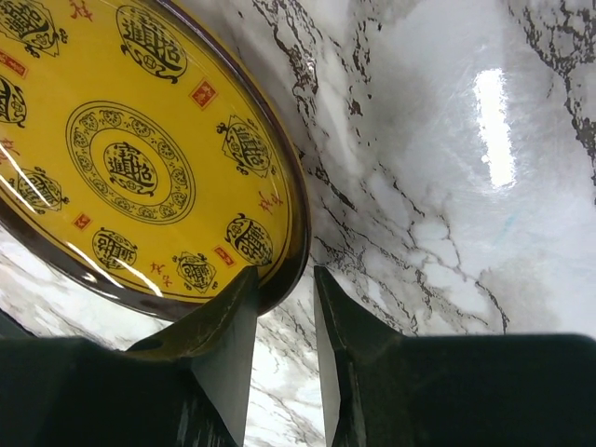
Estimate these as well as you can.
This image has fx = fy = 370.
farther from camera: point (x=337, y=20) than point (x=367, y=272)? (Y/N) N
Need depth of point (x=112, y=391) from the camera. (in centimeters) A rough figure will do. 4 centimeters
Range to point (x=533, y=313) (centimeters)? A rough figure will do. 14 centimeters
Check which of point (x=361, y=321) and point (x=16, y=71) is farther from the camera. point (x=16, y=71)
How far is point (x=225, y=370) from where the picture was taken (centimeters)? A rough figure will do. 8 centimeters
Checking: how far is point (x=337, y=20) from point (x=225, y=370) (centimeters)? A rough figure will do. 9 centimeters
